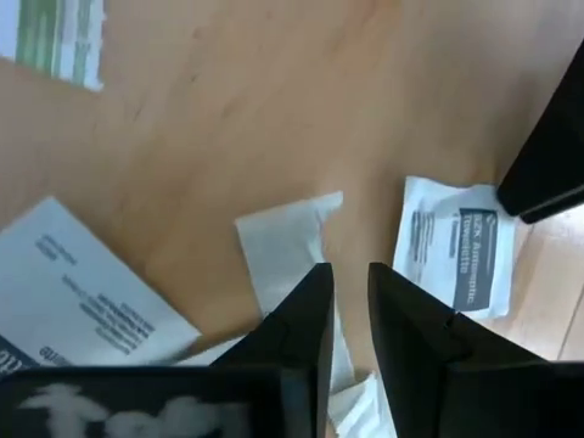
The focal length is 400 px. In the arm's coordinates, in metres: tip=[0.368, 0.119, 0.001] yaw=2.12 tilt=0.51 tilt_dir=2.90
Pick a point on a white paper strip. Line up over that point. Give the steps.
White paper strip: at (287, 237)
Going straight down, the gripper lands at: (342, 277)
Gap right in the picture: about -0.018 m
Gap up in the picture: about 0.012 m
Picture right, in the arm's axes = (cos(yaw), sin(yaw)) = (cos(2.12), sin(2.12)) = (-0.522, 0.853)
Picture up, in the arm's axes = (-sin(yaw), cos(yaw)) = (-0.853, -0.522)
Move = gap right * picture right + gap up * picture up = -0.018 * (-0.522, 0.853) + 0.012 * (-0.853, -0.522) = (-0.001, -0.022) m
New position = tip + move = (0.368, 0.119) + (-0.001, -0.022) = (0.367, 0.097) m
Distance to move = sqrt((-0.001)^2 + (-0.022)^2) = 0.022 m
Already lined up (within 0.02 m)? 0.022 >= 0.02, so no
